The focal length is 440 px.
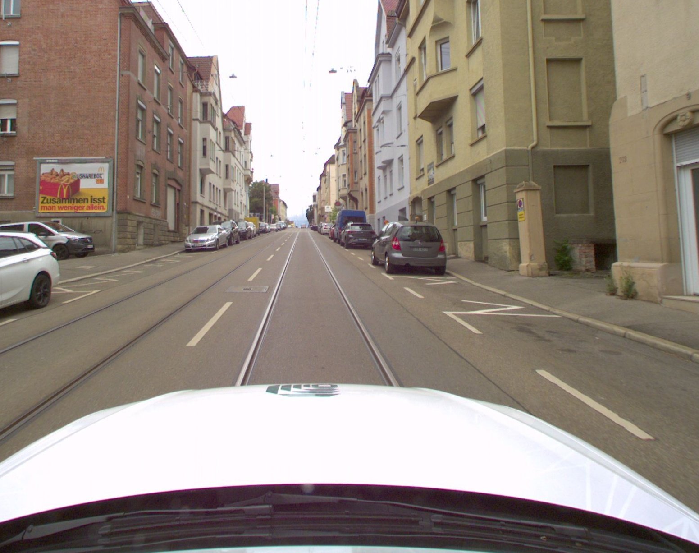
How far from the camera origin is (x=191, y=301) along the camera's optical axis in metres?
8.21

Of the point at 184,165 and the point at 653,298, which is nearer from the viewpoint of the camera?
the point at 653,298

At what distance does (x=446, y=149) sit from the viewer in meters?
18.4

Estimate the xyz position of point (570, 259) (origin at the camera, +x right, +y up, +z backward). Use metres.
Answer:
(6.14, 0.57, -13.33)

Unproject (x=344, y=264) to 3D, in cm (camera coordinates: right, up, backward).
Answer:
(-27, 47, -1586)

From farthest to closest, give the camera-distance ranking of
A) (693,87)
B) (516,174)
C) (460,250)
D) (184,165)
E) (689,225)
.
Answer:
(184,165) > (460,250) > (516,174) > (689,225) > (693,87)

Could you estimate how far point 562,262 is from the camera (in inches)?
531

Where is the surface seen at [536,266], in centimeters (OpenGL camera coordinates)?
(482, 34, -1231)

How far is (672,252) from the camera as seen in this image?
318 inches

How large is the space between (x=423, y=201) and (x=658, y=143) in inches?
555

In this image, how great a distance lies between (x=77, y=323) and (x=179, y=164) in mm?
26097

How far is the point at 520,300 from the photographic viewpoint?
9472mm

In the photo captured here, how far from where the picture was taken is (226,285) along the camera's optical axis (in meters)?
10.3

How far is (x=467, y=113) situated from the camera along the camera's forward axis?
1593cm

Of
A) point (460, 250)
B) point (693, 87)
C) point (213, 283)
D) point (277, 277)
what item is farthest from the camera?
point (460, 250)

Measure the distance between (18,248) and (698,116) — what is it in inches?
451

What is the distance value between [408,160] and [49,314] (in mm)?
20996

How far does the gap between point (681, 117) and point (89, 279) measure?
13.8m

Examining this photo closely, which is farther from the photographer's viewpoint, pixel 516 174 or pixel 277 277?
pixel 516 174

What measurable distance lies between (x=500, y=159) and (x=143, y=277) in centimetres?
1109

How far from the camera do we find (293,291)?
31.7 feet

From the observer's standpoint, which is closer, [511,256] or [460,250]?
[511,256]

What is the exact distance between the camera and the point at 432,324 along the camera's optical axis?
6.93 m
